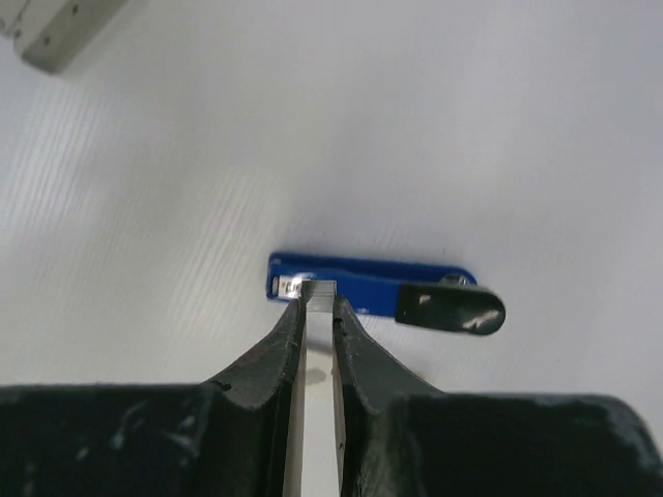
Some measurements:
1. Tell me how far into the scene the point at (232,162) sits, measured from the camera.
27.4 centimetres.
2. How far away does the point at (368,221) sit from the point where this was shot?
28.8 centimetres.
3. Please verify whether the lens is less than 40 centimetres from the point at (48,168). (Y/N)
Y.
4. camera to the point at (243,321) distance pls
28.9 centimetres.
